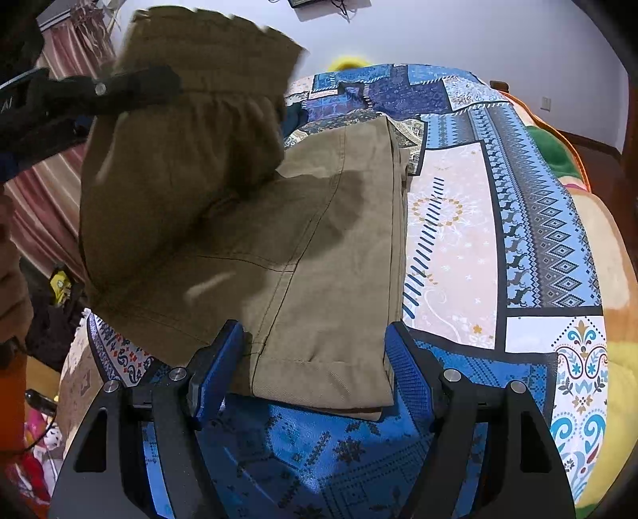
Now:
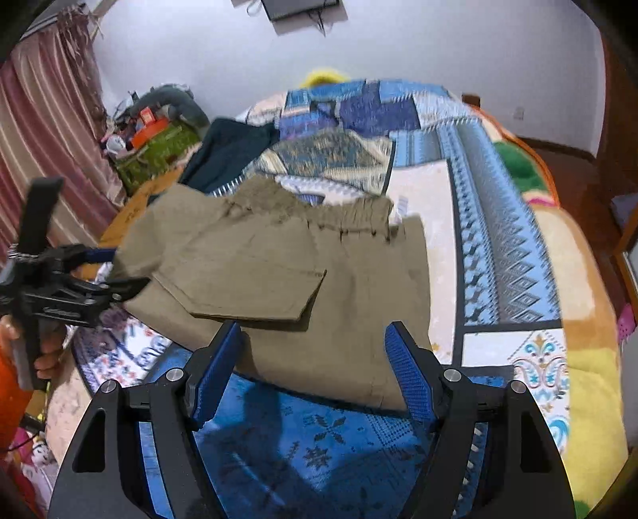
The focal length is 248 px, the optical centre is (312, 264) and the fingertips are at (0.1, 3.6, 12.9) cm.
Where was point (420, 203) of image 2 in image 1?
[456, 184]
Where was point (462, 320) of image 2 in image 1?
[505, 302]
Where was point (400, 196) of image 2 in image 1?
[435, 177]
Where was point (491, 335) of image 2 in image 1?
[534, 319]
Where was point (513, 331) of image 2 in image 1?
[556, 316]
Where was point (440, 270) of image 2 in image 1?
[480, 250]
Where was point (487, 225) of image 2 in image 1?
[526, 207]
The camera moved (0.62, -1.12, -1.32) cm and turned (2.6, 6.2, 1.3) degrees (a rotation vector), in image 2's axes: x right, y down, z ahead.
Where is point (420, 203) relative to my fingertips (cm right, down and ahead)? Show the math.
In image 1: (456, 184)
Lens distortion: too large to triangulate
Estimated depth: about 27.3 cm
Right of the camera: about 13.0 cm
Down from the camera: about -7.4 cm
Offset = (right, down, depth) - fingertips = (13.0, -7.4, 27.3) - (0.1, 3.6, 12.9) = (12.9, -11.0, 14.4) cm
Between the fingers? no
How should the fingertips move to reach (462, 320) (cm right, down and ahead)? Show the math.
In image 1: (505, 302)
Lens distortion: too large to triangulate
Estimated depth: about 15.2 cm
Right of the camera: about 10.8 cm
Down from the camera: about 4.0 cm
Offset = (right, down, depth) - fingertips = (10.8, 4.0, 15.2) - (0.1, 3.6, 12.9) = (10.7, 0.4, 2.3) cm
Between the fingers? no
